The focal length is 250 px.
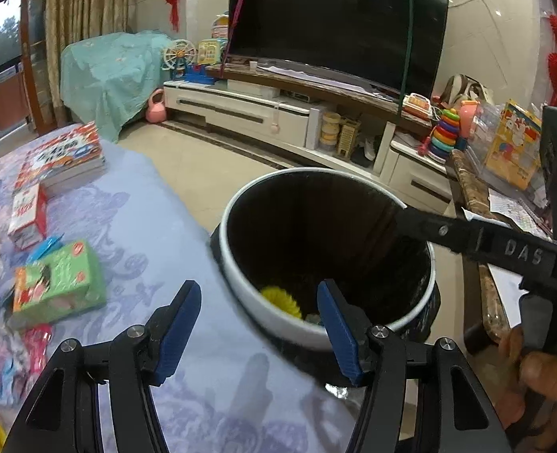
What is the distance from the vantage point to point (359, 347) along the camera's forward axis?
7.3 cm

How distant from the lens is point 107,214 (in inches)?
8.76

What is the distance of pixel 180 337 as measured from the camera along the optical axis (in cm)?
8.3

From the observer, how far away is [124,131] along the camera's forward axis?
1.477 metres

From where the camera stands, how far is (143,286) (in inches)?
6.61

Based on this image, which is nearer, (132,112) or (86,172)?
(86,172)

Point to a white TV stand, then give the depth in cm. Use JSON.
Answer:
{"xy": [252, 115], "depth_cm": 122.3}

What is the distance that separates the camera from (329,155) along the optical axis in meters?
1.168

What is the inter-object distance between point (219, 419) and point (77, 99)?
217.6 cm

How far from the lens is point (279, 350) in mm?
153

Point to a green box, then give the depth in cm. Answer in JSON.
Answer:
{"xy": [57, 282], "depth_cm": 12.6}

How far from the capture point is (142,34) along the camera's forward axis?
1.340 m

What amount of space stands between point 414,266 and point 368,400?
0.644 ft

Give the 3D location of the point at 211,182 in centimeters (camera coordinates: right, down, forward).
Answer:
(-31.8, -20.6, 112.5)

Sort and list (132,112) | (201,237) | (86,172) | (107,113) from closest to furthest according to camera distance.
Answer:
(201,237)
(86,172)
(107,113)
(132,112)

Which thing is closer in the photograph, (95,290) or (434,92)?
(95,290)

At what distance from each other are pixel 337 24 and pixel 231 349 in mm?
1316

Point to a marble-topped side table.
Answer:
(480, 278)

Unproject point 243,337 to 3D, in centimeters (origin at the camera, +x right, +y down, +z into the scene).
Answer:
(-2.2, 7.4, 15.3)

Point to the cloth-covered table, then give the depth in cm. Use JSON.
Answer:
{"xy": [157, 238], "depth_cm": 20.3}

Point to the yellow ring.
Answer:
[280, 301]

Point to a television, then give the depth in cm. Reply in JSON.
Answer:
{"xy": [336, 23], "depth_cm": 86.5}

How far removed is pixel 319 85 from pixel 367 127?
1.109 ft
